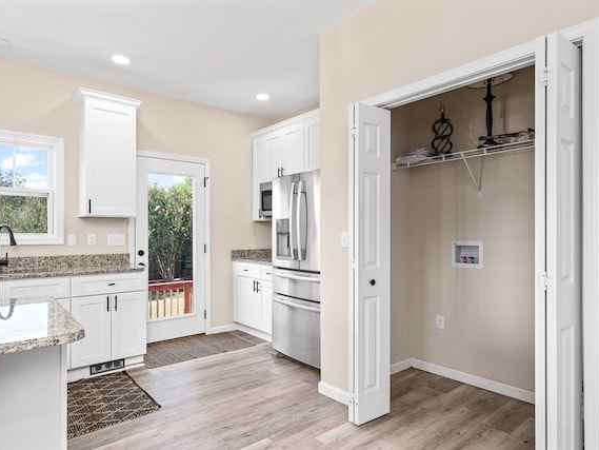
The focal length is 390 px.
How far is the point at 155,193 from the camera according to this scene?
4362 millimetres

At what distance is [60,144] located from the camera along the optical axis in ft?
12.2

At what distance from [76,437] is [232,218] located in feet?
9.81

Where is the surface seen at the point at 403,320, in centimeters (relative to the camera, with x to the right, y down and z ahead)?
(95, 87, 356)

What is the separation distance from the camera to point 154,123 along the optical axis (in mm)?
4342

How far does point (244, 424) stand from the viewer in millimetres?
2530

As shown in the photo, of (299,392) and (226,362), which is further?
(226,362)

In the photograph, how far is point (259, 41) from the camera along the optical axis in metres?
3.19

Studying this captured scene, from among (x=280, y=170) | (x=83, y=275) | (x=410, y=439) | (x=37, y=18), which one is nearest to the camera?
(x=410, y=439)

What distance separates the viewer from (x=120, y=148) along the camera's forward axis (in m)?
3.77

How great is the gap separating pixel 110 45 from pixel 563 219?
11.3 ft

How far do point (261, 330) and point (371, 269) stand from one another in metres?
2.27

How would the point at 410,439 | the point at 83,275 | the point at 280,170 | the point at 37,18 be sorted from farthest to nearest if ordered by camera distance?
the point at 280,170
the point at 83,275
the point at 37,18
the point at 410,439

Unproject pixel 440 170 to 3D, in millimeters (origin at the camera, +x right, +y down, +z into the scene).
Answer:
(1223, -476, 3407)

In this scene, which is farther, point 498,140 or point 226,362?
point 226,362

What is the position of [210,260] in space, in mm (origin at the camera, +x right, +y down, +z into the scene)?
(-1091, 435, 4717)

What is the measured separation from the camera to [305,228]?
349 cm

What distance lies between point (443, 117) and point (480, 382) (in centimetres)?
217

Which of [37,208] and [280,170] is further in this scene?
[280,170]

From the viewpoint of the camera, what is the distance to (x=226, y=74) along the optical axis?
385cm

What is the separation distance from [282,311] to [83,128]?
8.42ft

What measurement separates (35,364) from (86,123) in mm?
2817

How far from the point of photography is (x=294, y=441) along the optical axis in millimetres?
2324
